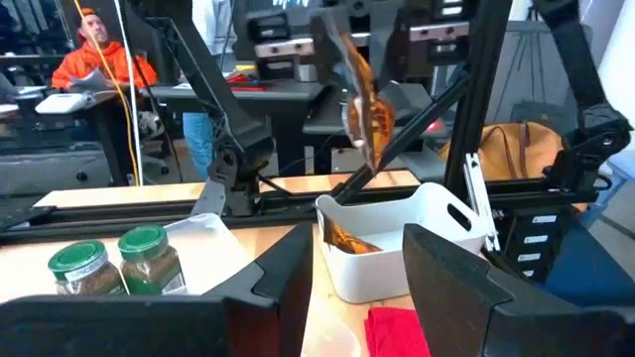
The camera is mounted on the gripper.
**How far would I have to move to get from the table at (280, 260) to the point at (3, 244) in a straight line?**
It comes to 62.2 cm.

**Measure the point at (302, 219) to the point at (221, 178), straight line.**
I get 14.3 cm.

**Which one is deeper in the image, the point at (3, 244) or the table at (280, 260)?**
The point at (3, 244) is the farther one.

**The point at (492, 276) is it farther from camera than the point at (302, 219)?**
no

**Report the point-to-point distance between the point at (26, 187) and the point at (581, 282).**
I'd say 318.9 cm.

**When you look at this photo, can you tell me which of the two, the point at (26, 187) or the point at (581, 282), is positioned farther away from the camera that took it?**
It would be the point at (26, 187).

